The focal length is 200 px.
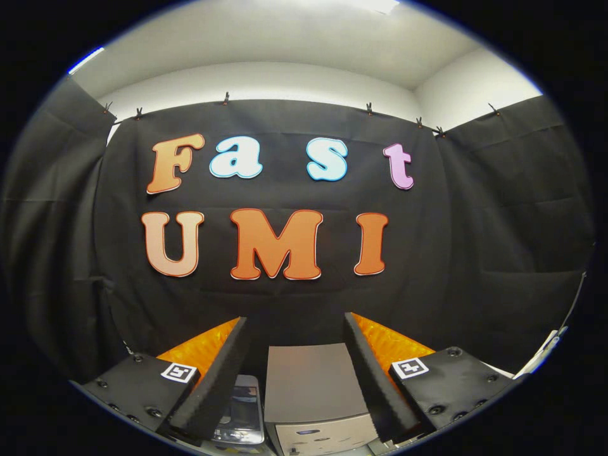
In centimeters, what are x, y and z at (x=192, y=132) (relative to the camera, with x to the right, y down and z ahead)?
(-52.4, -52.8, 76.4)

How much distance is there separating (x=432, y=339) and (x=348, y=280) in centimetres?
81.0

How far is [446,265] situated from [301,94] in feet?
4.75

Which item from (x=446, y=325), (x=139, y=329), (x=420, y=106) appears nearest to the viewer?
(x=139, y=329)

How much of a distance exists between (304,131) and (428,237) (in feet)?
2.74

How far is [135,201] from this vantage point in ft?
2.33

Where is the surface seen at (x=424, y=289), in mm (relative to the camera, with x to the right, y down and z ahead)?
(619, 354, 869)

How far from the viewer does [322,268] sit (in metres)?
0.81

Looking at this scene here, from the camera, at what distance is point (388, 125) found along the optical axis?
919 millimetres

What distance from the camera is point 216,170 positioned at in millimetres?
773

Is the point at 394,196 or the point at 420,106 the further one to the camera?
the point at 420,106

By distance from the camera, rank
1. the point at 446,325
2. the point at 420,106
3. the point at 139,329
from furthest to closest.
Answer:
1. the point at 420,106
2. the point at 446,325
3. the point at 139,329

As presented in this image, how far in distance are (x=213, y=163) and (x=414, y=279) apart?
1114 millimetres

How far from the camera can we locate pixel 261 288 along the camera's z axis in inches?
30.50

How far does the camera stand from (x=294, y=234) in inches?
31.41

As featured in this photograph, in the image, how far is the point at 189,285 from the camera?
2.419 feet

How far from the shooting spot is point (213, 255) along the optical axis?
75.5 cm

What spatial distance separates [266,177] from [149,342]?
1.15 meters

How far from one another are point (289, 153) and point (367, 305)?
840 mm

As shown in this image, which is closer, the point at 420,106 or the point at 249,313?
the point at 249,313

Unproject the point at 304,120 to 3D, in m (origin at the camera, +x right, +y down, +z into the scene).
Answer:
(0.010, -0.585, 0.844)

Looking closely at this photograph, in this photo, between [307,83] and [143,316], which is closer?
[143,316]

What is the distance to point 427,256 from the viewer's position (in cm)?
88.2
